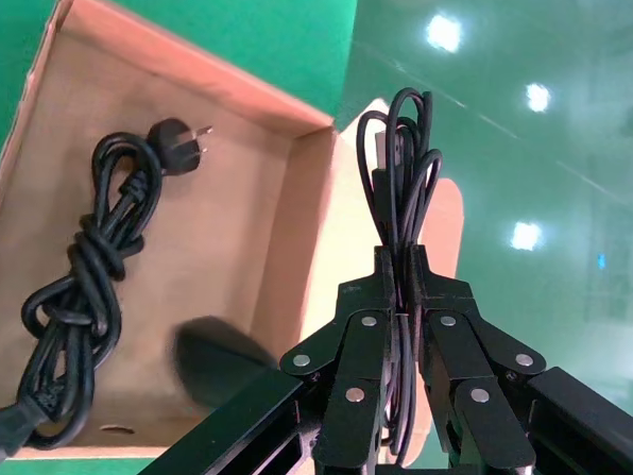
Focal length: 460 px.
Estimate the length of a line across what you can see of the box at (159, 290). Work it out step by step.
Real size ~ 22.6 cm
Opposite edges: (104, 457), (234, 66)
Size in pixels = sqrt((234 - 104)**2 + (457 - 66)**2) = 412 px
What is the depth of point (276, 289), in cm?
31.6
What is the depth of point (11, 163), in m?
0.232
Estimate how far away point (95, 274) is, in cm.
23.7
